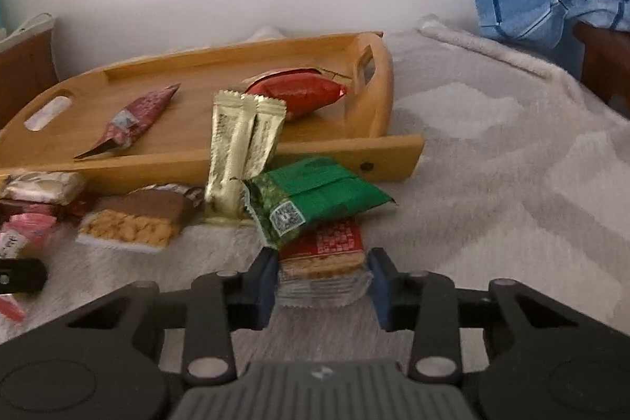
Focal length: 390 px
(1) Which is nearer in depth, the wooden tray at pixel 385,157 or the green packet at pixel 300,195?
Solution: The green packet is closest.
